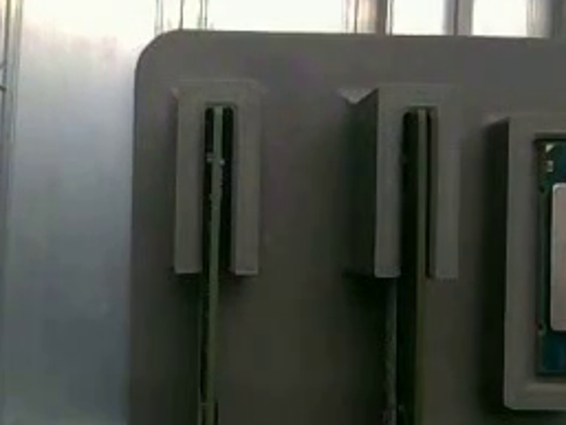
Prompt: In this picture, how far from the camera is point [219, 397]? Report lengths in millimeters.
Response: That's 178 millimeters.

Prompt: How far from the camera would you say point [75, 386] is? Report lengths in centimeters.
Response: The camera is 18.0 centimeters from point [75, 386].

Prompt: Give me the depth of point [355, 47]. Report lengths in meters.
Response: 0.186 meters.

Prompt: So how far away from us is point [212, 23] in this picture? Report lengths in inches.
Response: That's 7.4 inches.

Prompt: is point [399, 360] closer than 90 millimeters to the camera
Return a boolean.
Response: False

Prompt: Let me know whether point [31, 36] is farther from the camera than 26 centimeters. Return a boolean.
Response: False

